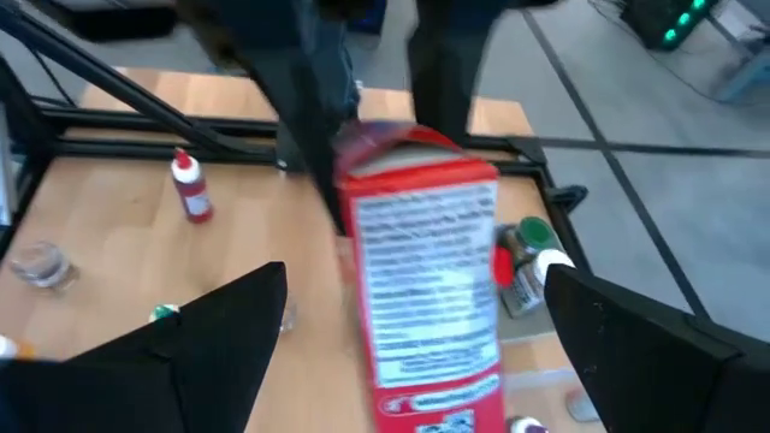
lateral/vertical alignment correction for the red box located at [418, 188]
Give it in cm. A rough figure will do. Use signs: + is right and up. [+0, +3]
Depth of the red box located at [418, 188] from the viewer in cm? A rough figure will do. 10
